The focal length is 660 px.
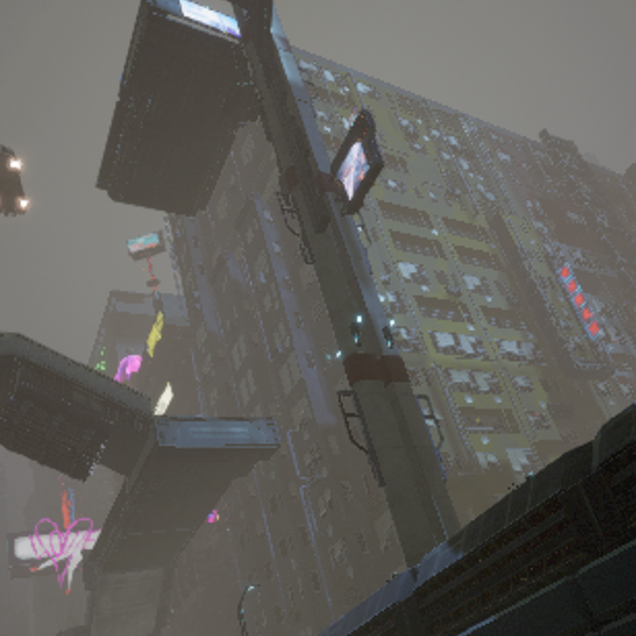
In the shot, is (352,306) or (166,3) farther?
(166,3)

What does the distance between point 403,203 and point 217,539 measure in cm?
3144

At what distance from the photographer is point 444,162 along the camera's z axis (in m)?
59.3

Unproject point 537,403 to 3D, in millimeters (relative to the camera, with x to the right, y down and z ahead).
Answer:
(15198, 5830, 43590)

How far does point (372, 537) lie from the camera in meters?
34.7

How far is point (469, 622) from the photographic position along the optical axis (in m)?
12.7

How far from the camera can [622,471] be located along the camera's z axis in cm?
962

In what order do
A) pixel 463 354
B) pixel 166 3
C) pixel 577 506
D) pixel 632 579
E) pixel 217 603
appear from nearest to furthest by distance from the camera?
pixel 632 579, pixel 577 506, pixel 166 3, pixel 463 354, pixel 217 603

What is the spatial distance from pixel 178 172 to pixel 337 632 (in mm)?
28642

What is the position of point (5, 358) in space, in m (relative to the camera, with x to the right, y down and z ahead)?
(-13.11, 2.00, 31.24)

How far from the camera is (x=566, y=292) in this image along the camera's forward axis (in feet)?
166

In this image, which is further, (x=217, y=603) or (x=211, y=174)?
(x=217, y=603)

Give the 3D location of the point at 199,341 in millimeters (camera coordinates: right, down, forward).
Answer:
(-9399, 2277, 57462)

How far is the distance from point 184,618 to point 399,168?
4343 cm

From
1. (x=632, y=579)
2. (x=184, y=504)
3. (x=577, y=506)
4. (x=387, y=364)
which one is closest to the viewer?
(x=632, y=579)

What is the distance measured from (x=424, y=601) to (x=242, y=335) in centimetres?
3696

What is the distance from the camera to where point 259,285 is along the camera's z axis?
46.3m

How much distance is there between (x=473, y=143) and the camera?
6425cm

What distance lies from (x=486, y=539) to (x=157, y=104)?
2997cm

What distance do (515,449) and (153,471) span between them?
2125 cm

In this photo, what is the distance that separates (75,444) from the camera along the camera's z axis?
3071 cm

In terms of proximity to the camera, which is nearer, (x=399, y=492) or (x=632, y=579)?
(x=632, y=579)

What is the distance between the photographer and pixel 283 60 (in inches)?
1273
